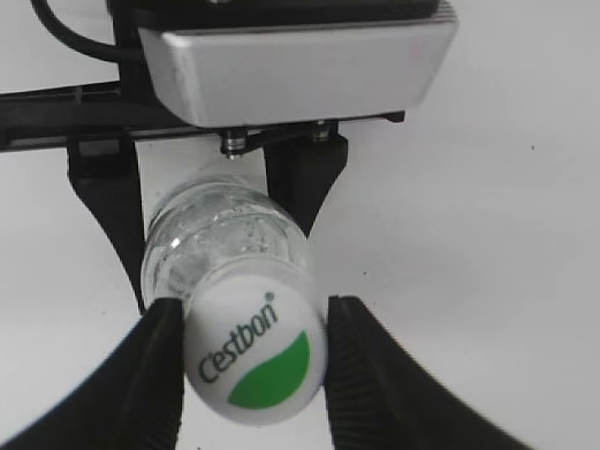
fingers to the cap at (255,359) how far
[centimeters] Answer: 0.6 centimeters, roughly.
